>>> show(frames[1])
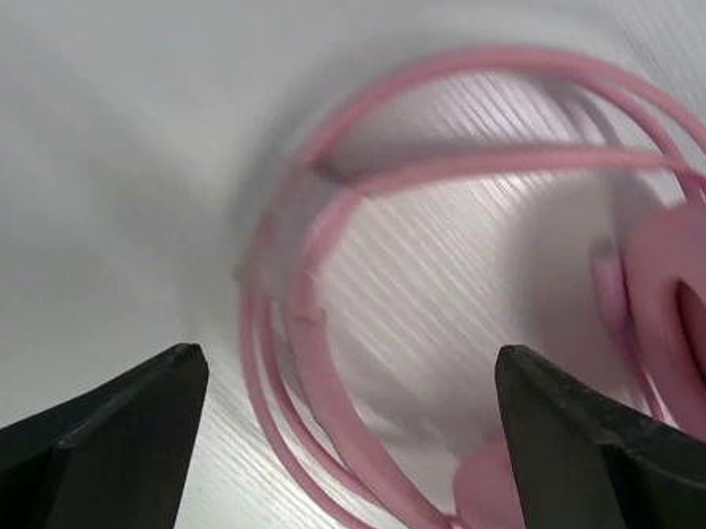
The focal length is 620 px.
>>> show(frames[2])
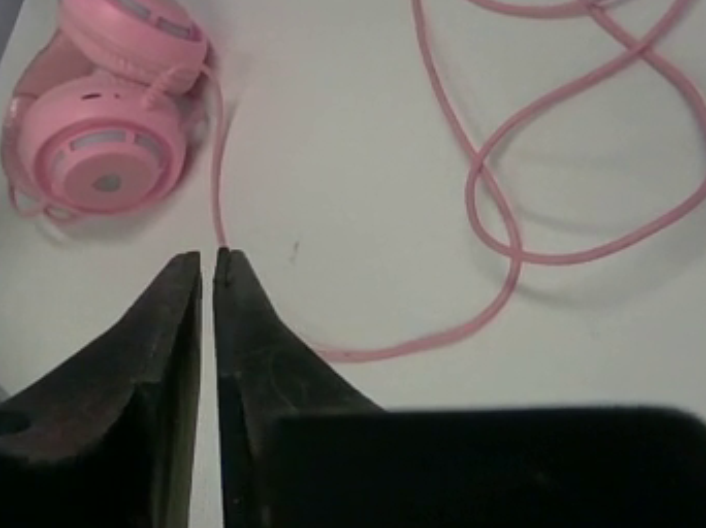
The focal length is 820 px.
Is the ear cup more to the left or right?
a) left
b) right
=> a
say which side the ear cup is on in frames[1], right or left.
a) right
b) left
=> a
